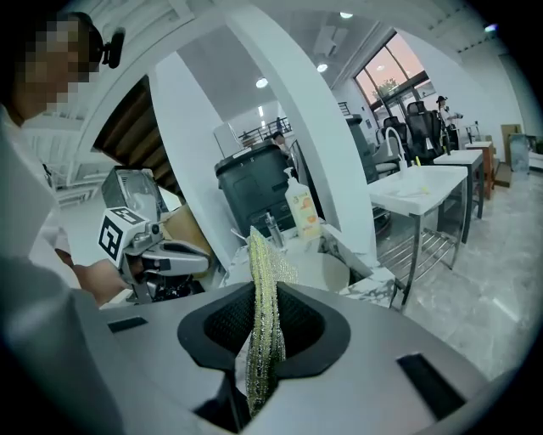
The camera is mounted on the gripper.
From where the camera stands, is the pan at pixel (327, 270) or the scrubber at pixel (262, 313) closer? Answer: The scrubber
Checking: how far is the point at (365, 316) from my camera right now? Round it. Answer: 5 cm
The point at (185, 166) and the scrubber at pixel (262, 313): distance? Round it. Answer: 106 cm
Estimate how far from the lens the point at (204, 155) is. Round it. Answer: 118 cm
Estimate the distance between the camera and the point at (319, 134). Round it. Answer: 52 cm
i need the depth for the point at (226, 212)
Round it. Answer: 119 cm
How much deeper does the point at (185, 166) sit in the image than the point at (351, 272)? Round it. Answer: 47 cm
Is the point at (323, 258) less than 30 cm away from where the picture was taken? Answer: No
